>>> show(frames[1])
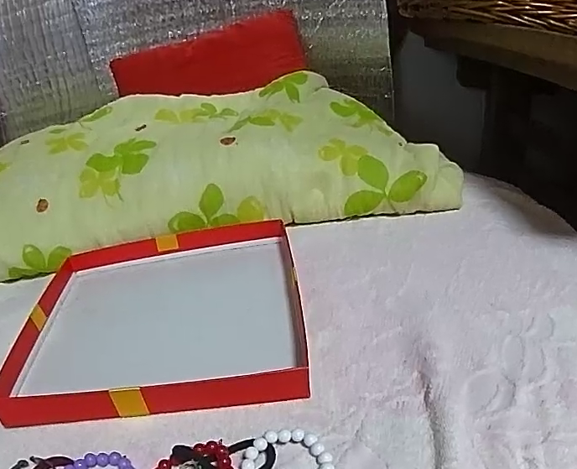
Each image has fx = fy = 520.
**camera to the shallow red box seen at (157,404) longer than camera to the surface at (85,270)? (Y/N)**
N

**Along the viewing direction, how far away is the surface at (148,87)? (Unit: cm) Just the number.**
107.7

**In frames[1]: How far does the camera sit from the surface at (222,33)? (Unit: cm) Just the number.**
107.7

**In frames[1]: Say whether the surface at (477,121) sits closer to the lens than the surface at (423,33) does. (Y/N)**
N

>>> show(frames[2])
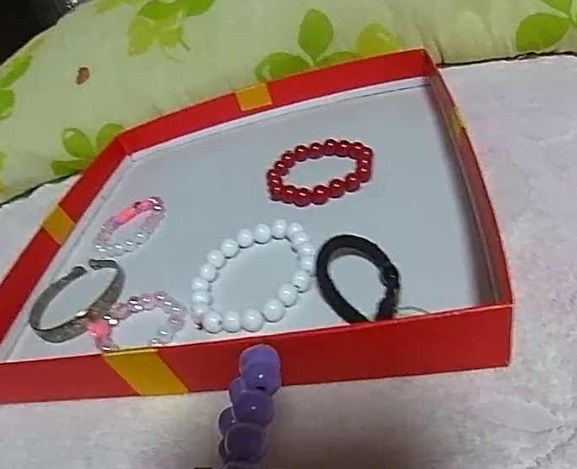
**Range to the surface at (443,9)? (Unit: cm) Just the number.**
38.2

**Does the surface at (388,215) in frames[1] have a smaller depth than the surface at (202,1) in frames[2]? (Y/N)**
N

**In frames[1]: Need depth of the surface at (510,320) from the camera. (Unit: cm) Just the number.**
44.8

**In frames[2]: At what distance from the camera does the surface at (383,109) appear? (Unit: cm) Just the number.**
35.1

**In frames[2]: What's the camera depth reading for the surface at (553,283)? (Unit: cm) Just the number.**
19.5

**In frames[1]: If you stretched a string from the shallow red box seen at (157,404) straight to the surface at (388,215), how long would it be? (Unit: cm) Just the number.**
41.5

